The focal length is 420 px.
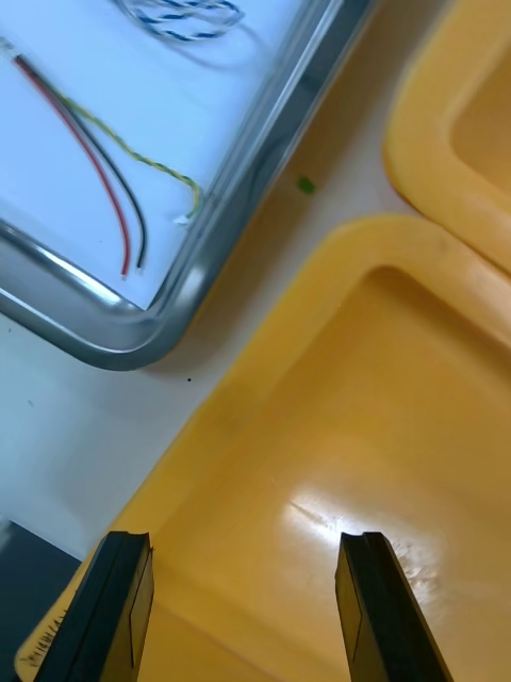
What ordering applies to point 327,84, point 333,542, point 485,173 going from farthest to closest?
point 333,542
point 485,173
point 327,84

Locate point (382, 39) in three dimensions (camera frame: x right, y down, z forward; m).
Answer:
(0.051, -0.114, 0.157)

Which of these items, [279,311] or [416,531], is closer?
[279,311]

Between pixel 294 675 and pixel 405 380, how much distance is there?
0.234m

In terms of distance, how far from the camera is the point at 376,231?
4.60 inches

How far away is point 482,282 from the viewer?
4.60 inches

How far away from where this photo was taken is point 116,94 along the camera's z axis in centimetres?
17.4

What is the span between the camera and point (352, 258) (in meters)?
0.120

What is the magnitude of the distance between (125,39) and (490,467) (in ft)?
0.833

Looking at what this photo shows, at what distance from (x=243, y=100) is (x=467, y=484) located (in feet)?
0.689

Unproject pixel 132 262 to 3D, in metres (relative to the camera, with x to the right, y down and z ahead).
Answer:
(-0.054, -0.037, 0.199)

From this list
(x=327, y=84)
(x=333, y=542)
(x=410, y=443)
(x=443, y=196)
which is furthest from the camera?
(x=333, y=542)

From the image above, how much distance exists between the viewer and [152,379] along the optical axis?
22.6cm

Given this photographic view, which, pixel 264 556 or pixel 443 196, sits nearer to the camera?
pixel 443 196

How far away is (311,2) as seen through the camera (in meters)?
0.152

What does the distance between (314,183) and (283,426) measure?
0.393 ft

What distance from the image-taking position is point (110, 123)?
0.178m

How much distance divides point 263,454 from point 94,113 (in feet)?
0.600

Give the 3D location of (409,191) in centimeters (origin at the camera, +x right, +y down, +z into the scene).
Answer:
(4.3, -4.0, 11.1)

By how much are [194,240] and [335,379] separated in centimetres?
9.4

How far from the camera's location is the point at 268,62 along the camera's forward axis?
161mm

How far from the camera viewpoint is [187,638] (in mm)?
283

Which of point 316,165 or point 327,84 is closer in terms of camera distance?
point 327,84
